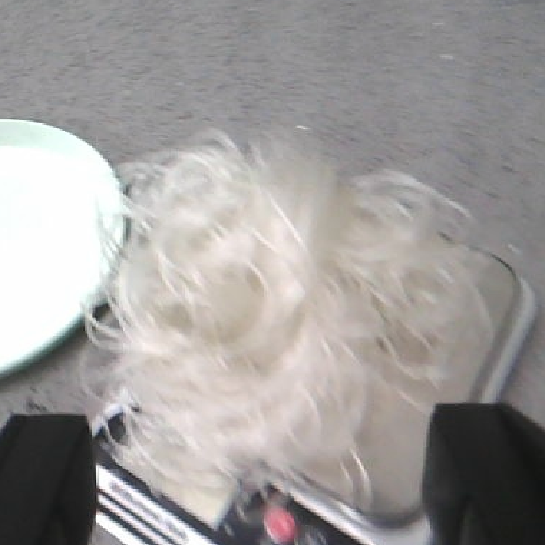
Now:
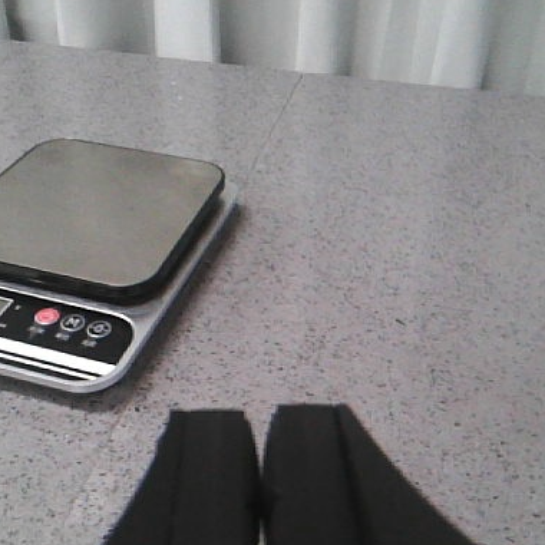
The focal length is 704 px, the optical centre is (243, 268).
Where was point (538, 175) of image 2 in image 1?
out of view
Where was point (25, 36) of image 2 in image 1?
out of view
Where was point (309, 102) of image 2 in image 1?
out of view
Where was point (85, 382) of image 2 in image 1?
out of view
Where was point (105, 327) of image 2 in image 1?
out of view
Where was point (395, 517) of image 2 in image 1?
on the gripper
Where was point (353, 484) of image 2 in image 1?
on the gripper
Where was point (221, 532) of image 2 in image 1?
on the gripper
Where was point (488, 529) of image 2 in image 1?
out of view
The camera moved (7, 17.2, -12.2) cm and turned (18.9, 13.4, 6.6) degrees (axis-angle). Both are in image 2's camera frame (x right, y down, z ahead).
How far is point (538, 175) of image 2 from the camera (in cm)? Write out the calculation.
In image 1: out of view, so can't triangulate
Depth ≈ 53.4 cm
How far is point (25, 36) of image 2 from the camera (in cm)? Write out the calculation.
In image 1: out of view, so can't triangulate
Depth ≈ 81.2 cm
